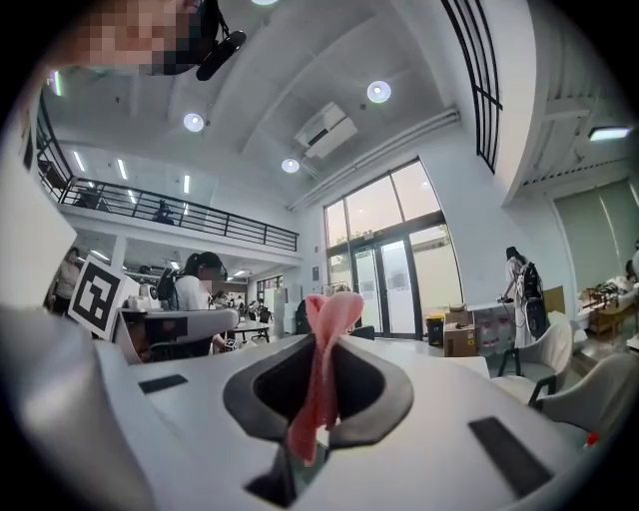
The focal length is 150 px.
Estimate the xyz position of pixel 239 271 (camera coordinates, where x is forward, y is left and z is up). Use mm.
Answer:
(5648, 3344, -468)

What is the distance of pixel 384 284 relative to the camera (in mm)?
3600

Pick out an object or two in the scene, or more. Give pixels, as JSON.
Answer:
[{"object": "cloth", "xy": [319, 380]}]

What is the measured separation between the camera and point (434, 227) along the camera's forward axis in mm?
2951

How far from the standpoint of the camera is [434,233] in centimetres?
294.4

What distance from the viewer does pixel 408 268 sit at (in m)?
3.251

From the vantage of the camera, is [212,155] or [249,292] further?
[249,292]

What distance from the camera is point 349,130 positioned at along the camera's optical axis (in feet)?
10.643

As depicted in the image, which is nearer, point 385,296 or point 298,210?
point 385,296

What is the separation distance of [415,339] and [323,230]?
4.197m

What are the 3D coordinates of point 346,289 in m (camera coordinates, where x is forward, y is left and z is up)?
(3.937, -0.664, -0.786)

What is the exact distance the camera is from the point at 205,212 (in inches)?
150.19

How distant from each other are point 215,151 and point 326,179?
4116mm

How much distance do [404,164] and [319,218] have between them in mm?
3226

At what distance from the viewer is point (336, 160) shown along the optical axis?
4608mm

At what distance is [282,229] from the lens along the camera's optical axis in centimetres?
535.1

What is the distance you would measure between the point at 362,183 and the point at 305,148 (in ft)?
7.426

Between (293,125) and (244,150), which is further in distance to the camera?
(244,150)
